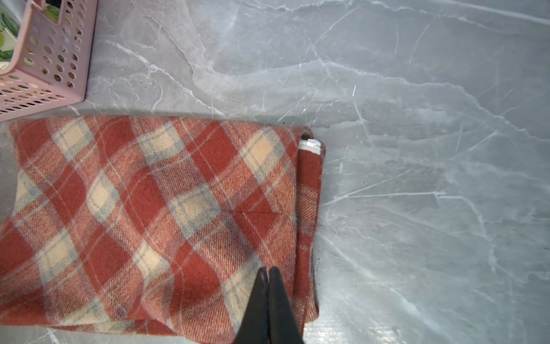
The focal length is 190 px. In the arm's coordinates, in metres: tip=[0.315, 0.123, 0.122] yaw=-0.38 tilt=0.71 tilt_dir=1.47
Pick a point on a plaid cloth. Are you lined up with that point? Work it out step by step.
Plaid cloth: at (157, 207)
Going straight down, the gripper lands at: (287, 246)
Offset right in the picture: about -0.135 m
Offset up in the picture: about 0.033 m
Picture right, in the arm's axes = (cos(yaw), sin(yaw)) = (cos(-0.38), sin(-0.38)) = (0.929, -0.371)
Picture up, in the arm's axes = (-sin(yaw), cos(yaw)) = (0.371, 0.929)
Move = offset right * picture right + offset up * picture up = -0.135 * (0.929, -0.371) + 0.033 * (0.371, 0.929) = (-0.113, 0.081) m
Goal = tip + move = (0.315, 0.123) + (-0.113, 0.081) = (0.202, 0.204) m
Length of the move = sqrt((-0.113)^2 + 0.081^2) = 0.139 m
Lined up (within 0.02 m)? 0.139 >= 0.02, so no
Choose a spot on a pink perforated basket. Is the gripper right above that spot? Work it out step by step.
Pink perforated basket: at (43, 86)
Going straight down, the gripper lands at: (287, 246)
Offset right in the picture: about -0.321 m
Offset up in the picture: about 0.184 m
Picture right, in the arm's axes = (cos(yaw), sin(yaw)) = (cos(-0.38), sin(-0.38)) = (0.929, -0.371)
Picture up, in the arm's axes = (-sin(yaw), cos(yaw)) = (0.371, 0.929)
Move = offset right * picture right + offset up * picture up = -0.321 * (0.929, -0.371) + 0.184 * (0.371, 0.929) = (-0.230, 0.290) m
Goal = tip + move = (0.315, 0.123) + (-0.230, 0.290) = (0.085, 0.413) m
Length of the move = sqrt((-0.230)^2 + 0.290^2) = 0.370 m
Lined up (within 0.02 m)? 0.370 >= 0.02, so no
